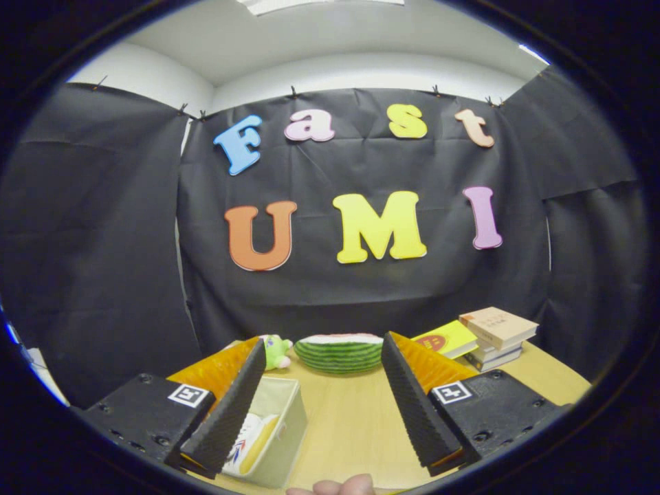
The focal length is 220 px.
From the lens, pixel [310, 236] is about 84.1 centimetres away.
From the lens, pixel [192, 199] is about 84.0 centimetres away.
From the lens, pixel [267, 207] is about 86.0 centimetres away.
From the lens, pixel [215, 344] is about 84.4 centimetres away.
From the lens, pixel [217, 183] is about 88.3 centimetres away.
